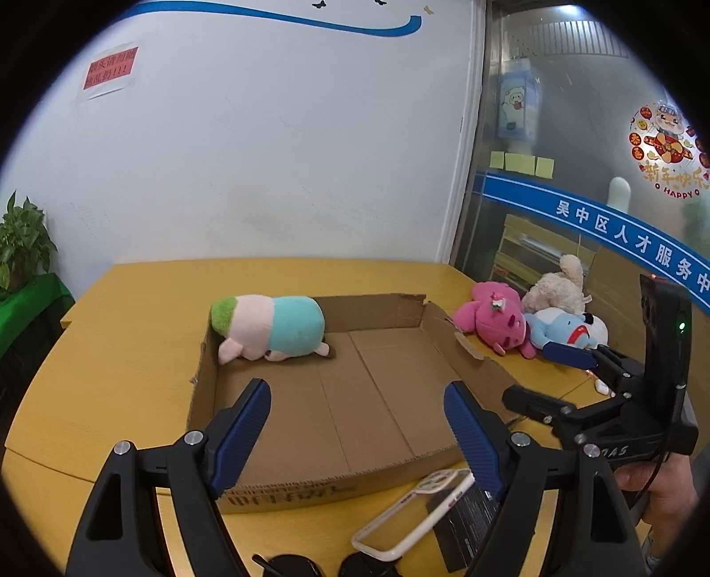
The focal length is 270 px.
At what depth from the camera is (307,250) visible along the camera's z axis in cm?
94.2

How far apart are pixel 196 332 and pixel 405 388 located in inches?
16.06

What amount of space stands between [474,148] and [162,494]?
133.9 centimetres

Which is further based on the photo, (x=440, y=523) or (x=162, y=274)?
(x=162, y=274)

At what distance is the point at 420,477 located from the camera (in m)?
0.287

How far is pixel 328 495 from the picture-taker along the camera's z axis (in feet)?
0.756

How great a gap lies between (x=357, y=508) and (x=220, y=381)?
270 millimetres

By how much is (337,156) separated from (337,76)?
0.299 m

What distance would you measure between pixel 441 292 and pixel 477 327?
26.5 centimetres

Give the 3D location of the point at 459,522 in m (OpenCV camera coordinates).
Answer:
(0.107, 0.224, 0.201)

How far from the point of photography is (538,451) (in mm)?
62

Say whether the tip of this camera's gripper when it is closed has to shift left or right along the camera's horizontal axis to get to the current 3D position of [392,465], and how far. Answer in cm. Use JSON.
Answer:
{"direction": "right", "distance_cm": 3.5}

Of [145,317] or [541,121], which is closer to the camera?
[145,317]

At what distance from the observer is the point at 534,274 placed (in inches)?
32.39

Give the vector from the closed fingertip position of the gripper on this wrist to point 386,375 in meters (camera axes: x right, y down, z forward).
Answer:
(0.052, 0.085, 0.326)

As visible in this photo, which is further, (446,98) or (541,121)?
(446,98)

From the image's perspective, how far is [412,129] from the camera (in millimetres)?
834

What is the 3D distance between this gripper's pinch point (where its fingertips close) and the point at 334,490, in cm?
17.6

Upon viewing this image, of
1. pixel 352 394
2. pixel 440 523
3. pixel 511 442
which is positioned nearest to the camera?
pixel 511 442

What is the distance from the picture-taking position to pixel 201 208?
74.2 centimetres

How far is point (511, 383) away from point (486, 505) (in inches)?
8.15

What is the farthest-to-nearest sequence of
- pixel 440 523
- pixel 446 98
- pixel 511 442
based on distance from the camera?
pixel 446 98 → pixel 440 523 → pixel 511 442

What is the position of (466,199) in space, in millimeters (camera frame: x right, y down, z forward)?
(460, -445, 1023)

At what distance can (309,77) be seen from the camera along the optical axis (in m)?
0.640

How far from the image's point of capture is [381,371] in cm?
46.3

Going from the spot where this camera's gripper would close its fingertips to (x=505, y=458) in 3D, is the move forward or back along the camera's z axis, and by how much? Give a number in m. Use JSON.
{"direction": "back", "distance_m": 0.069}

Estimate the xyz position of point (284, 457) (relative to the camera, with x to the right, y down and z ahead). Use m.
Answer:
(-0.088, 0.185, 0.289)
